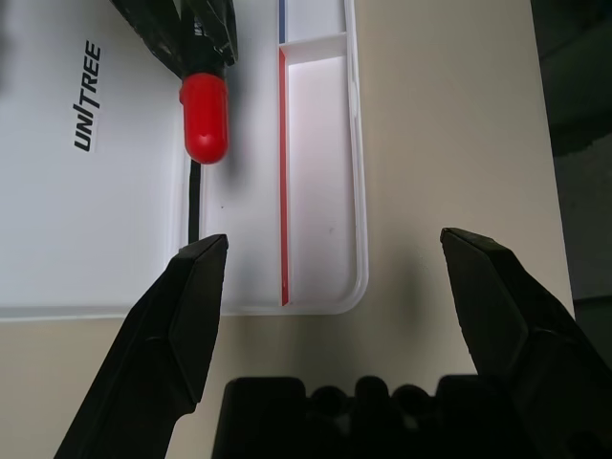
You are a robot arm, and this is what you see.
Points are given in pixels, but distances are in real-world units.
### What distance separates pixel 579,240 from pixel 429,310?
~78 centimeters.

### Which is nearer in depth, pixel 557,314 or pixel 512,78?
Pixel 557,314.

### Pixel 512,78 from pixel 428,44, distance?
~4 centimeters.

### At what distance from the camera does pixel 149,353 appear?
~8 centimeters.

